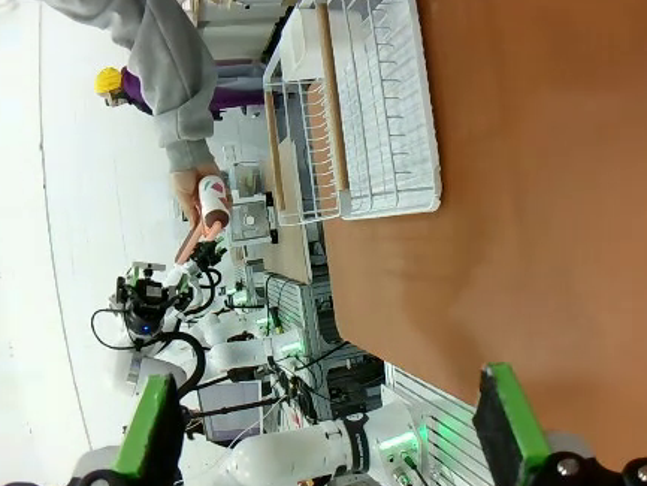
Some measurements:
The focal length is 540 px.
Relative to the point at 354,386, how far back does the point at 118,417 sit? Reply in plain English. The depth of the point at 118,417 minus the depth of the point at 354,386 comes out to 0.73 meters.
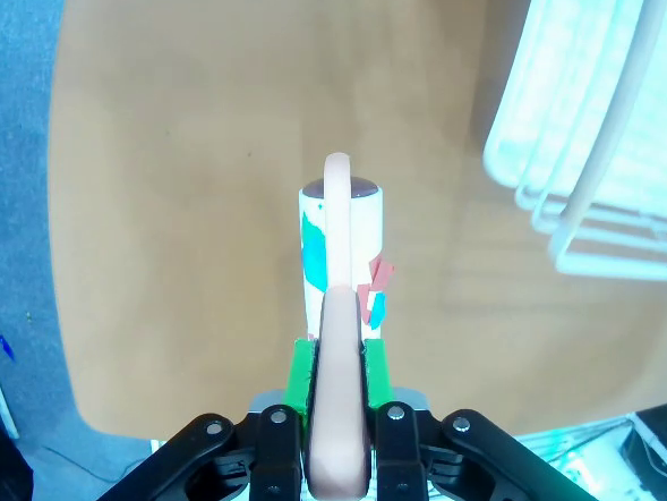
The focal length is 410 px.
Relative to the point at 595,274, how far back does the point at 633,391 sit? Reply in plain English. The depth of the point at 633,391 minus the depth of the point at 595,274 comes out to 0.12 meters.
